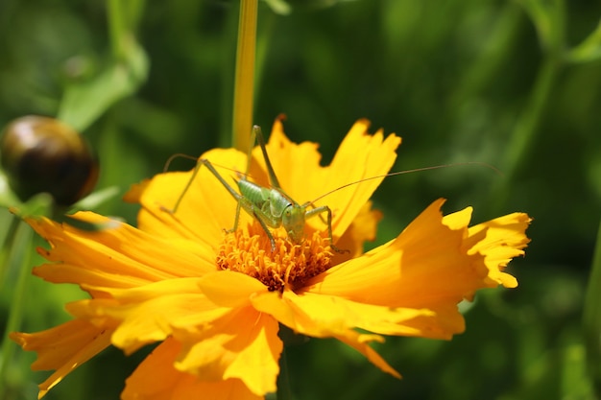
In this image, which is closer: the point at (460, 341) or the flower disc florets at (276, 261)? The flower disc florets at (276, 261), it seems.
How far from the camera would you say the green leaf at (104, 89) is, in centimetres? Around 18.5 centimetres.
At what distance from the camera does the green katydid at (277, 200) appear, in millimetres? I'd estimate 154 millimetres.
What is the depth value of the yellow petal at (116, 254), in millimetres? The depth is 143 millimetres.
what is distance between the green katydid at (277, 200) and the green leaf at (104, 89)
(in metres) That's roughly 0.042 metres.
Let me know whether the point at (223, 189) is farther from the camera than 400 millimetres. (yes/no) no
